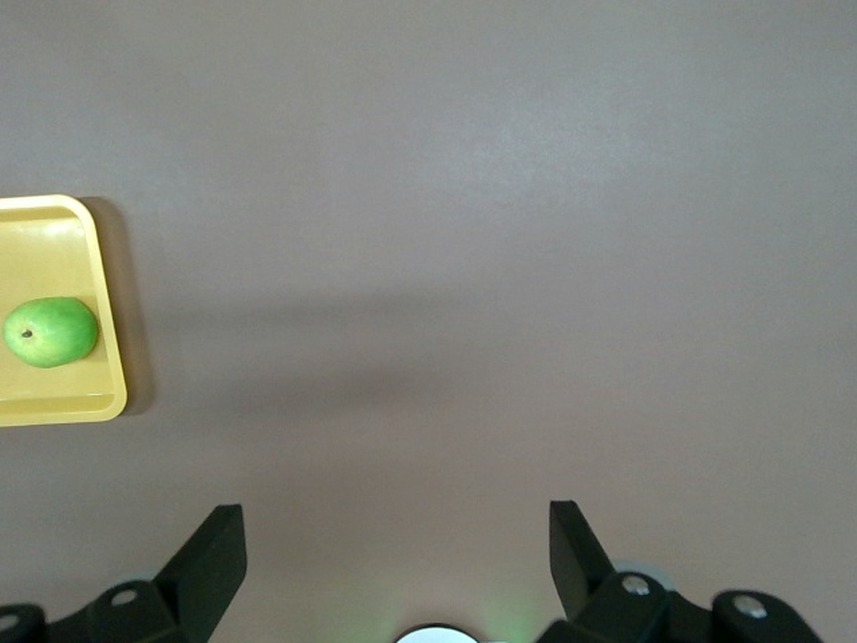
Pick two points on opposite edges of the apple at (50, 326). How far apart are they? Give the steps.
True span ~ 7.7 cm
Edges: (50, 298), (50, 367)
Span in the image = 367 - 298 = 69 px
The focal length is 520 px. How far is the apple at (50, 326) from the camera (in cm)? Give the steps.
Distance = focal length * true span / span in the image = 520 * 7.7 / 69 = 58.0 cm
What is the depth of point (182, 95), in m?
0.562
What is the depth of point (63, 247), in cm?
59.8
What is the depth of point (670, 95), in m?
0.539
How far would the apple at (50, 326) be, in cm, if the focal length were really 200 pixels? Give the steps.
Distance = focal length * true span / span in the image = 200 * 7.7 / 69 = 22.3 cm
